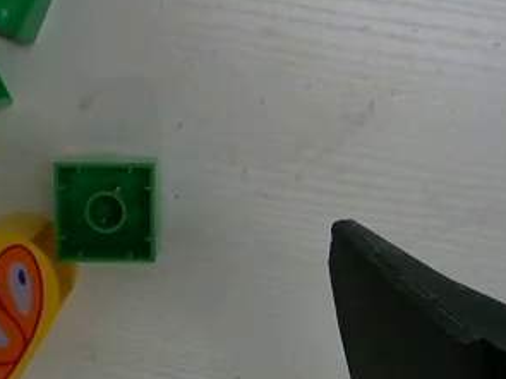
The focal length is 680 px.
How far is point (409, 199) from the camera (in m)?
0.23
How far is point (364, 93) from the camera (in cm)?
23.1
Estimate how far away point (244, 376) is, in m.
0.24
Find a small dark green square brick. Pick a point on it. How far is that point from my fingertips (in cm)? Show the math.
Where the fingertips would meet: pixel (151, 238), depth ~ 14.9 cm
Small dark green square brick: pixel (105, 198), depth ~ 21.8 cm
Forward = object depth - fingertip depth = 21.8 - 14.9 = 6.9 cm
Right of the fingertips ~ -1.7 cm
Down from the fingertips ~ -0.4 cm
Total distance = sqrt(forward**2 + right**2 + down**2) = sqrt(6.9**2 + (-1.7)**2 + (-0.4)**2) = 7.1 cm
